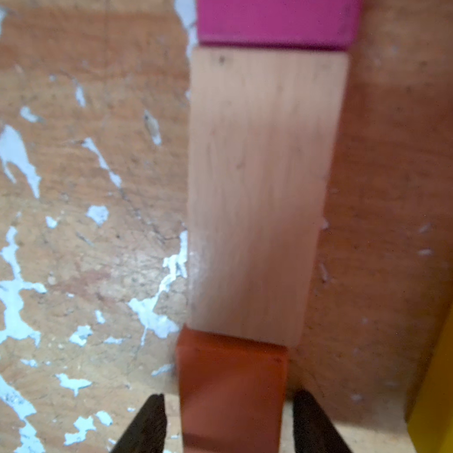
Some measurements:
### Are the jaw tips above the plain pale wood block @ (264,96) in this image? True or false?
False.

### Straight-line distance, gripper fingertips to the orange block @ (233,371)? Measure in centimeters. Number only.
2.5

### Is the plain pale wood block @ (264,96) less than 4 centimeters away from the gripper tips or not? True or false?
False.

